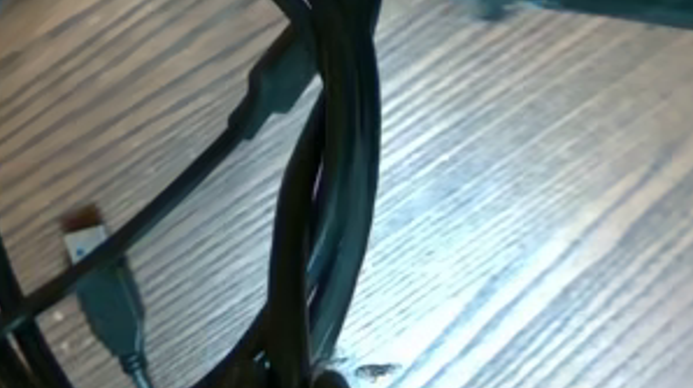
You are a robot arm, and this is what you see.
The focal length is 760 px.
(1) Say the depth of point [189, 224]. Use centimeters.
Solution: 23.0 centimeters
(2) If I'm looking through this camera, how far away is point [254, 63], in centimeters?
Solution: 21.8 centimeters
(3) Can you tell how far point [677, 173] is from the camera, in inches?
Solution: 10.6 inches
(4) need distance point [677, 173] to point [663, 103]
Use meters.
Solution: 0.027 meters
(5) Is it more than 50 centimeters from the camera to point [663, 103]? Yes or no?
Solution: no
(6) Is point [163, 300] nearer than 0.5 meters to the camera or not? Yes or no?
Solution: yes
